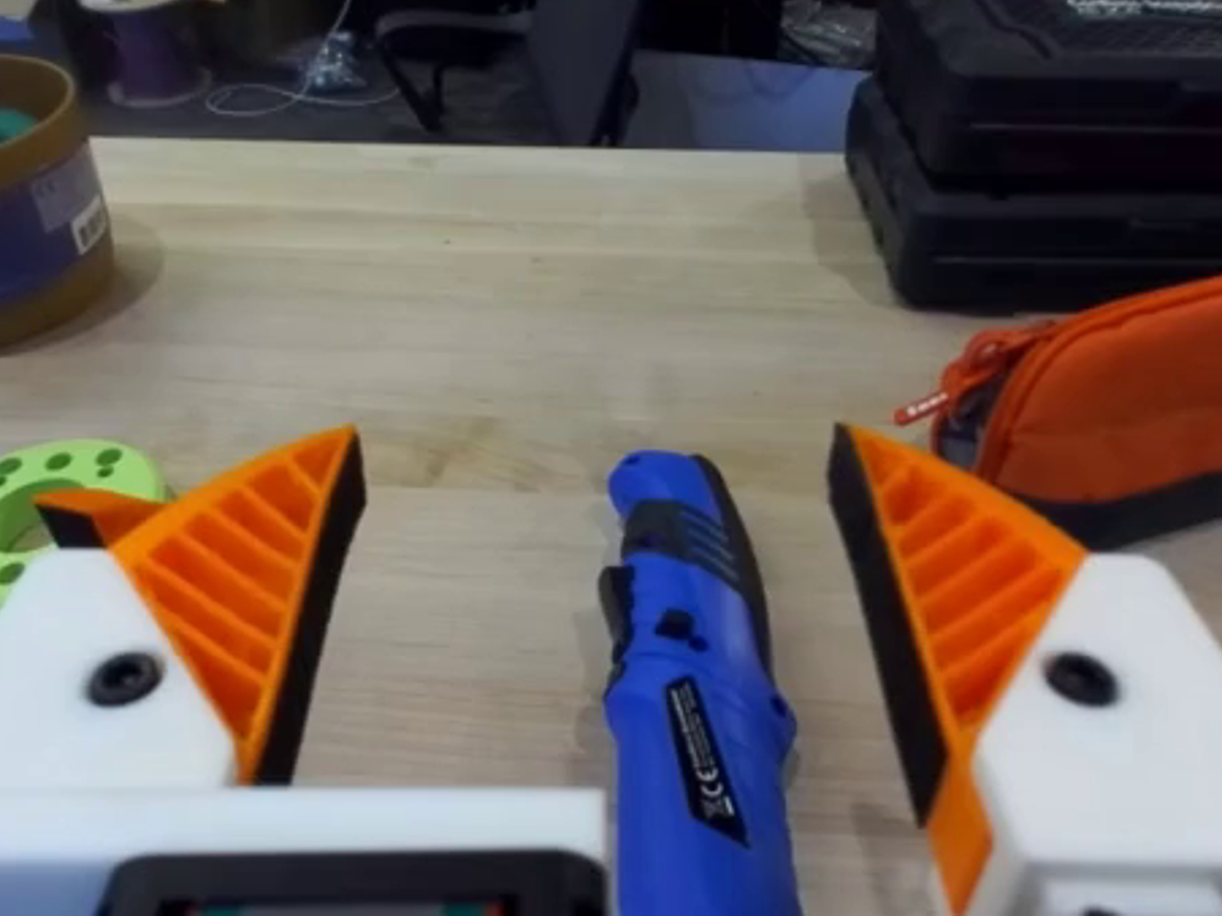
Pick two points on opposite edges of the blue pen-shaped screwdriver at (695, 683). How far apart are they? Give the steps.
Real size ≈ 5.0 cm
Edge pixels: (606, 687), (774, 680)
Size in pixels = √((774 − 606)² + (687 − 680)²) = 168 px
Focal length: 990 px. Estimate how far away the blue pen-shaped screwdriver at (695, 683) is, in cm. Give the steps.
Distance from the camera = focal length × real size / size in pixels = 990 × 5.0 / 168 = 29.5 cm
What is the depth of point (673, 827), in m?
0.252
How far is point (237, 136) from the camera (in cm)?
271.4
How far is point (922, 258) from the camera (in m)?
0.479
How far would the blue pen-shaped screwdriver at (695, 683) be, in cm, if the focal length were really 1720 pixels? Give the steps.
Distance from the camera = focal length × real size / size in pixels = 1720 × 5.0 / 168 = 51.2 cm
